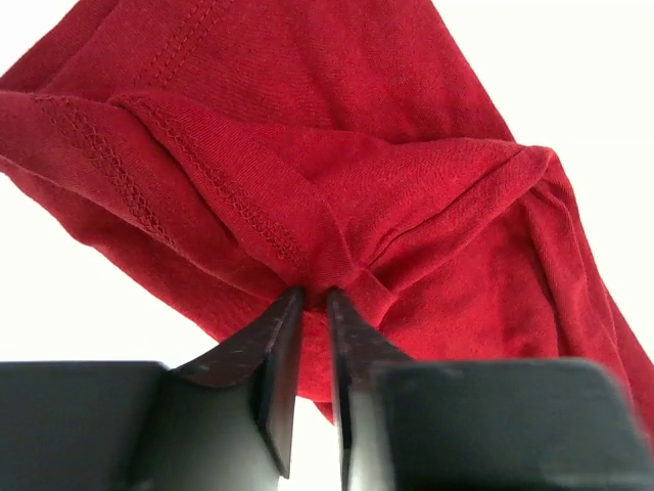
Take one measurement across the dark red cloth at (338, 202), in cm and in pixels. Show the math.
Real size: about 22.3 cm
Edge pixels: (14, 182), (578, 218)
Apparent size = sqrt((578 - 14)^2 + (218 - 182)^2) = 565 px
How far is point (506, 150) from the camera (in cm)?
14.8
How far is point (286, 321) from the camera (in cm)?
10.5
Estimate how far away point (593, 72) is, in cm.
17.9
